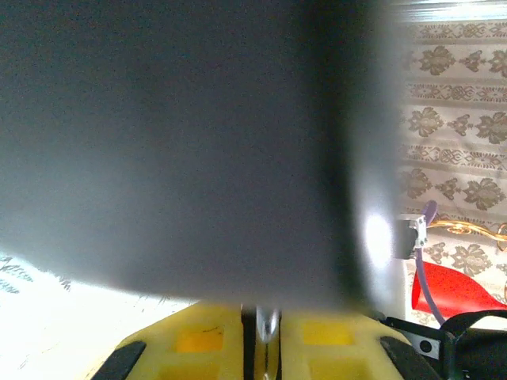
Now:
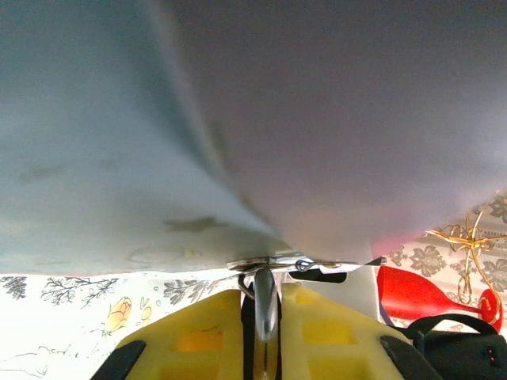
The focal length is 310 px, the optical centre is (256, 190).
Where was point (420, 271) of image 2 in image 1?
[462, 270]
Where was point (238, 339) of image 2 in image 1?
on the gripper
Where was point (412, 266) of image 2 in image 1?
[453, 264]
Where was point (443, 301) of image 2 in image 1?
[486, 300]
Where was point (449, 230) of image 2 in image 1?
[496, 228]
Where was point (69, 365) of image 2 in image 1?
[139, 318]
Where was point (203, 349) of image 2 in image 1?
on the gripper
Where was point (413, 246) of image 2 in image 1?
[454, 244]
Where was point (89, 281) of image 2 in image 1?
hidden
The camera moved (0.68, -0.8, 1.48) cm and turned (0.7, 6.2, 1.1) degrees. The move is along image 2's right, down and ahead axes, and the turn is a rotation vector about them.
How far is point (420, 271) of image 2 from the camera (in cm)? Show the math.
In image 1: (462, 270)
Lens distortion: small
Without the rotation = (462, 270) rotated by (-0.7, -6.2, -1.1) degrees = (419, 266)
Disparity in y = 266 − 271 = -5 px, too small to triangulate
Depth by eye ≈ 65.7 cm
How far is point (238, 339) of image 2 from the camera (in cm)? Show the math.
In image 1: it moves with the camera, so can't triangulate
Depth by eye ≈ 6.3 cm
